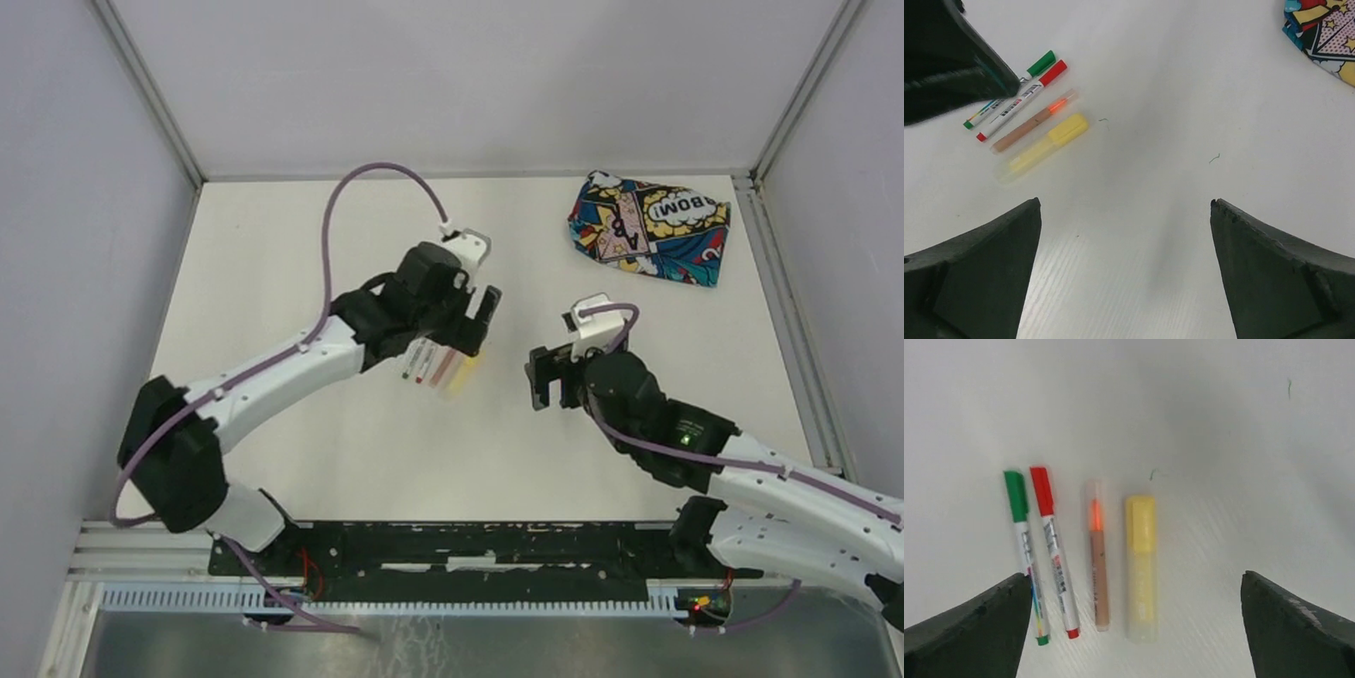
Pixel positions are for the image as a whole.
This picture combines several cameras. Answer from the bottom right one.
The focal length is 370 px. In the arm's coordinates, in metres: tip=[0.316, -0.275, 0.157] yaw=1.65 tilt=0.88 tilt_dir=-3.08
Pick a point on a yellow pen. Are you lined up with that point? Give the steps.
Yellow pen: pixel (1140, 589)
Where the gripper would land if lowered straight down: (1134, 555)
Error right in the image ≈ 0.005 m
Error up in the image ≈ -0.027 m
Image right, in the arm's axes = (cos(yaw), sin(yaw)) = (cos(1.65), sin(1.65)) = (-0.079, 0.997)
Image up, in the arm's axes = (-sin(yaw), cos(yaw)) = (-0.997, -0.079)
Move = error right * image right + error up * image up = 0.005 * (-0.079, 0.997) + (-0.027) * (-0.997, -0.079) = (0.027, 0.007) m
New position = tip + move = (0.316, -0.275) + (0.027, 0.007) = (0.343, -0.268) m
Length of the move = sqrt(0.027^2 + 0.007^2) = 0.028 m
Lined up (within 0.02 m)? 0.028 >= 0.02, so no
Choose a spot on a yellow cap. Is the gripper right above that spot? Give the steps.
Yellow cap: pixel (1140, 521)
Where the gripper would land if lowered straight down: (1134, 555)
Error right in the image ≈ 0.005 m
Error up in the image ≈ 0.027 m
Image right, in the arm's axes = (cos(yaw), sin(yaw)) = (cos(1.65), sin(1.65)) = (-0.079, 0.997)
Image up, in the arm's axes = (-sin(yaw), cos(yaw)) = (-0.997, -0.079)
Move = error right * image right + error up * image up = 0.005 * (-0.079, 0.997) + 0.027 * (-0.997, -0.079) = (-0.027, 0.003) m
New position = tip + move = (0.316, -0.275) + (-0.027, 0.003) = (0.289, -0.272) m
Length of the move = sqrt((-0.027)^2 + 0.003^2) = 0.027 m
Lined up (within 0.02 m)? 0.027 >= 0.02, so no
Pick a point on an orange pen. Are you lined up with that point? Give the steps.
Orange pen: pixel (1098, 570)
Where the gripper would land if lowered straight down: (1134, 555)
Error right in the image ≈ -0.028 m
Error up in the image ≈ -0.011 m
Image right, in the arm's axes = (cos(yaw), sin(yaw)) = (cos(1.65), sin(1.65)) = (-0.079, 0.997)
Image up, in the arm's axes = (-sin(yaw), cos(yaw)) = (-0.997, -0.079)
Move = error right * image right + error up * image up = -0.028 * (-0.079, 0.997) + (-0.011) * (-0.997, -0.079) = (0.013, -0.027) m
New position = tip + move = (0.316, -0.275) + (0.013, -0.027) = (0.329, -0.302) m
Length of the move = sqrt(0.013^2 + (-0.027)^2) = 0.030 m
Lined up (within 0.02 m)? 0.030 >= 0.02, so no
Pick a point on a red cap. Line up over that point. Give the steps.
Red cap: pixel (1042, 489)
Where the gripper would land if lowered straight down: (1134, 555)
Error right in the image ≈ -0.072 m
Error up in the image ≈ 0.053 m
Image right, in the arm's axes = (cos(yaw), sin(yaw)) = (cos(1.65), sin(1.65)) = (-0.079, 0.997)
Image up, in the arm's axes = (-sin(yaw), cos(yaw)) = (-0.997, -0.079)
Move = error right * image right + error up * image up = -0.072 * (-0.079, 0.997) + 0.053 * (-0.997, -0.079) = (-0.047, -0.076) m
New position = tip + move = (0.316, -0.275) + (-0.047, -0.076) = (0.269, -0.351) m
Length of the move = sqrt((-0.047)^2 + (-0.076)^2) = 0.089 m
Lined up before the move (within 0.02 m)? 0.089 >= 0.02, so no
